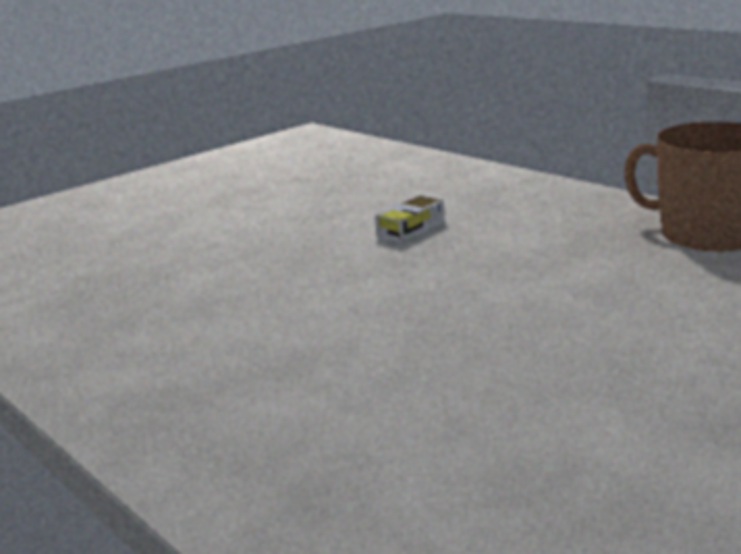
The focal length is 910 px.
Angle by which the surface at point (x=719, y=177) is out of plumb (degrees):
2
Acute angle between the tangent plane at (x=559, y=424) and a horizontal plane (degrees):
0
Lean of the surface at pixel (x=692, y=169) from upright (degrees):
1
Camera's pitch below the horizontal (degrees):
23
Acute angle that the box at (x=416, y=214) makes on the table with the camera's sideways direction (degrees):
46
